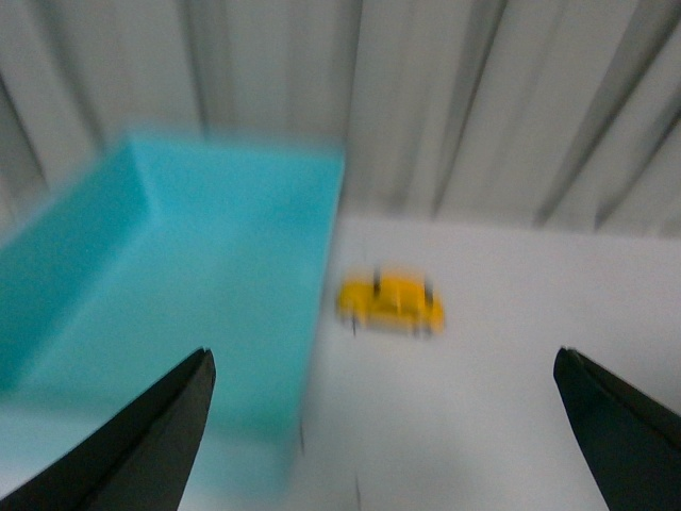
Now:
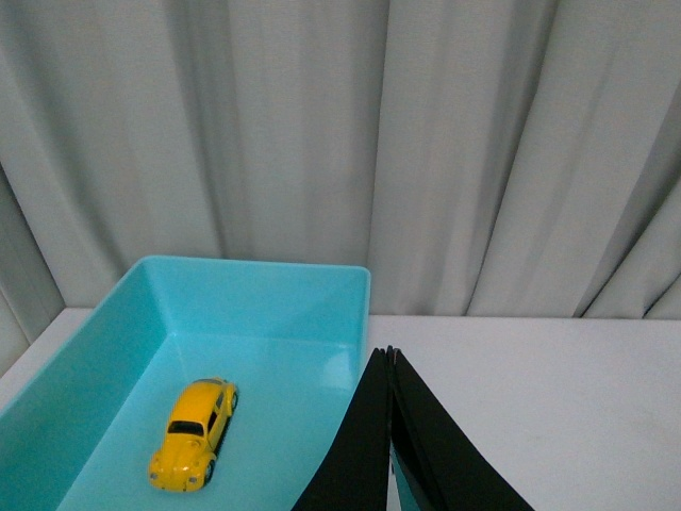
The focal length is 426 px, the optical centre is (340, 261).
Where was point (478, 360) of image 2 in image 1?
[440, 251]
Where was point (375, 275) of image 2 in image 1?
[351, 164]
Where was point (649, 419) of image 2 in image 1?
[583, 307]
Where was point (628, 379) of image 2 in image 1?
[572, 275]
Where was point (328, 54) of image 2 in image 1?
out of view
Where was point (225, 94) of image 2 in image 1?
out of view
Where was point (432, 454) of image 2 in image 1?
on the gripper
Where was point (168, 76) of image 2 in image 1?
out of view
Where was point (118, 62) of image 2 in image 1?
out of view
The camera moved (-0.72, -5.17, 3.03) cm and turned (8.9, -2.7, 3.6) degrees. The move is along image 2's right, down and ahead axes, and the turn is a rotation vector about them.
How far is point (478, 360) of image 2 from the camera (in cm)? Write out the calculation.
Match in image 1: (440, 251)
Lens distortion: small
Without the rotation = (440, 251) rotated by (-8.9, 2.7, -3.6) degrees = (464, 311)
Disparity in y = 311 - 360 = -49 px
Pixels from centre = 311 - 261 = 50 px
Depth = (focal length × move down - pixels from centre × move ahead) / disparity = (426 × (-5.17) - 50 × 3.03) / (-49) = (-2202.42 - 151.5) / (-49) = -2353.92 / (-49) = 48.0 cm
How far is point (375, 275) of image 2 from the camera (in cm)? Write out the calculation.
Match in image 1: (351, 164)
Lens distortion: small
Without the rotation = (351, 164) rotated by (-8.9, 2.7, -3.6) degrees = (367, 230)
Disparity in y = 230 - 275 = -45 px
Pixels from centre = 230 - 261 = -31 px
Depth = (focal length × move down - pixels from centre × move ahead) / disparity = (426 × (-5.17) - (-31) × 3.03) / (-45) = (-2202.42 - (-93.93)) / (-45) = -2108.49 / (-45) = 46.9 cm
